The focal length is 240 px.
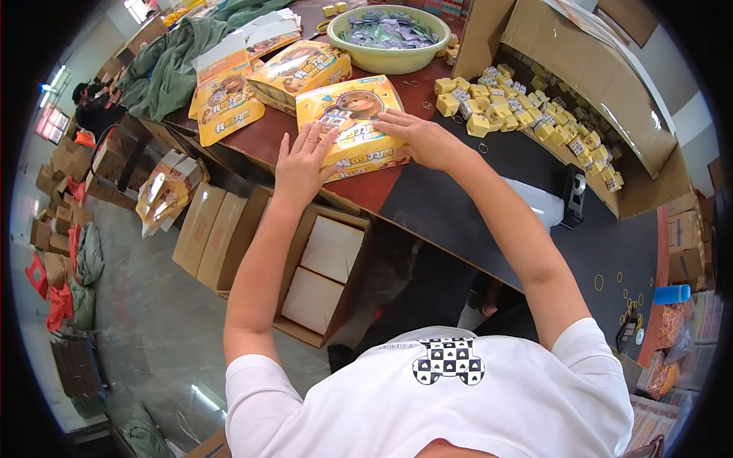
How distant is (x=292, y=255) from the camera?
32.86 inches

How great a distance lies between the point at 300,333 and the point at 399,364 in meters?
0.56

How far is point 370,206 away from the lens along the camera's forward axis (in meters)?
0.48

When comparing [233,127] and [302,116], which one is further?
[233,127]

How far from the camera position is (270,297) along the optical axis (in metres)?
0.33

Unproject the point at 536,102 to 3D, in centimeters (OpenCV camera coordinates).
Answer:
(49.5, -42.0, 48.0)

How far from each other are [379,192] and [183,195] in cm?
127.2

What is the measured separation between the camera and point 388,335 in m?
0.55

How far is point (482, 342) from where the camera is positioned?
24.4 centimetres

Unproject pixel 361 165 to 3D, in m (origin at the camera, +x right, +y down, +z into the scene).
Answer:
(-0.017, -0.154, 0.456)

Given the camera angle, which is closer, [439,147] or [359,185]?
[439,147]

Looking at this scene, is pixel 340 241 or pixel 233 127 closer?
pixel 233 127

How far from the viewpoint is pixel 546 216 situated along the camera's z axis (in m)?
0.40

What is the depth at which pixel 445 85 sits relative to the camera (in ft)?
1.61

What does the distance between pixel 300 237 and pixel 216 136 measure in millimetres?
465

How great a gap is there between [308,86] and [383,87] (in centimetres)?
18.1

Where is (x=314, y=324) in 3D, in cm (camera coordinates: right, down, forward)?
(-20.3, 29.6, 80.8)

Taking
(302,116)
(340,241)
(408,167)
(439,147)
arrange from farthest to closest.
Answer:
1. (340,241)
2. (408,167)
3. (302,116)
4. (439,147)

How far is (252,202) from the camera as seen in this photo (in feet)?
2.64

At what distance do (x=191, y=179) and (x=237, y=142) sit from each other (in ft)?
2.94

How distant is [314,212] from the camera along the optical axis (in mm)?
869

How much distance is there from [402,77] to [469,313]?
1.09 m

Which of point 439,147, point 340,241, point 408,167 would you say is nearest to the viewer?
point 439,147
